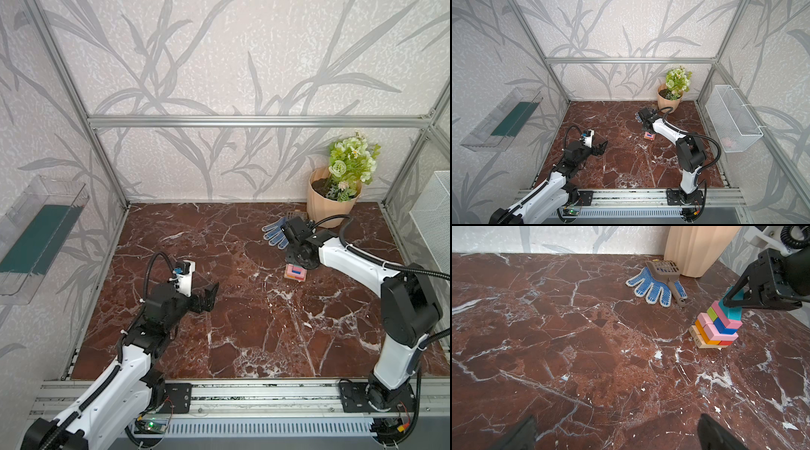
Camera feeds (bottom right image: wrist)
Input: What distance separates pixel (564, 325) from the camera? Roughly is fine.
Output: 12 in
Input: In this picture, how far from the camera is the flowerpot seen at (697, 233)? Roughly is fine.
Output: 18 in
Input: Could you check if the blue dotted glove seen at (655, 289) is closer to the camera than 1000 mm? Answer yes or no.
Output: Yes
